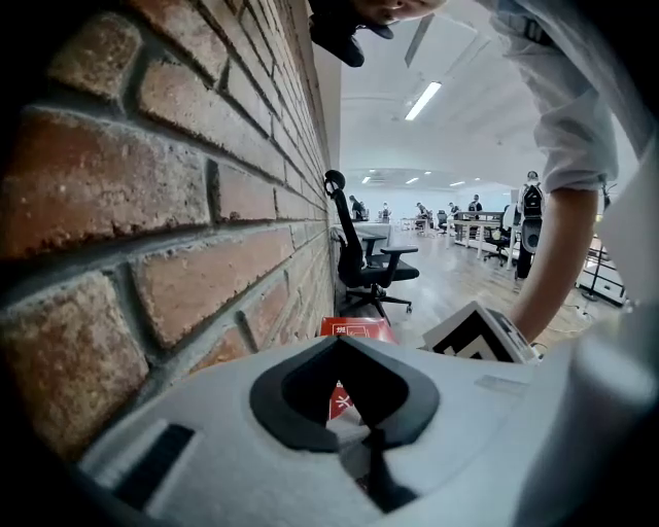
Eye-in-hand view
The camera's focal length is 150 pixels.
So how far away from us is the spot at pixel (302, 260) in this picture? 0.345 m
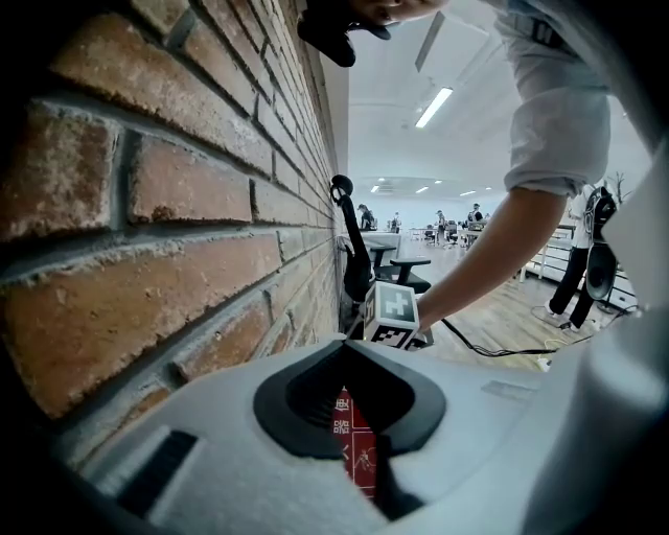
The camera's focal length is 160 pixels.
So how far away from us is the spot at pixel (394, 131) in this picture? 2.753 m
